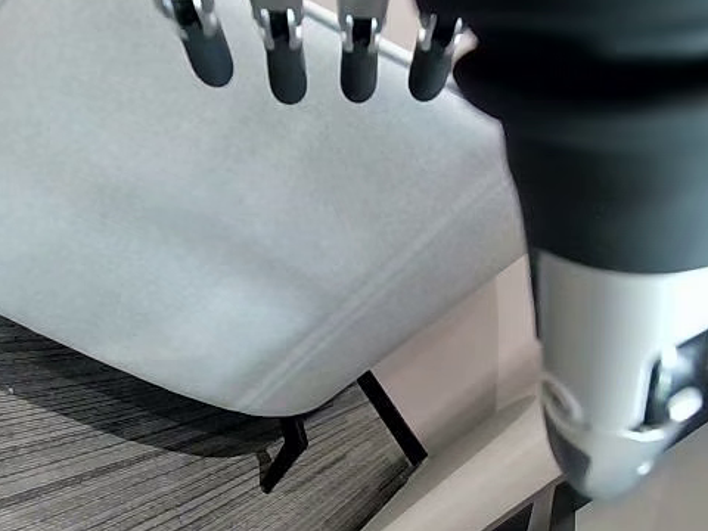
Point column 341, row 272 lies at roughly forty-nine centimetres from the camera.
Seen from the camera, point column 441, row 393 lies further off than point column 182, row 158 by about sixty-eight centimetres.
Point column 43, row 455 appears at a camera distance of fifty-one centimetres.
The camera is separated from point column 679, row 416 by eight centimetres.
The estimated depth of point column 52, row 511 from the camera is forty-eight centimetres.
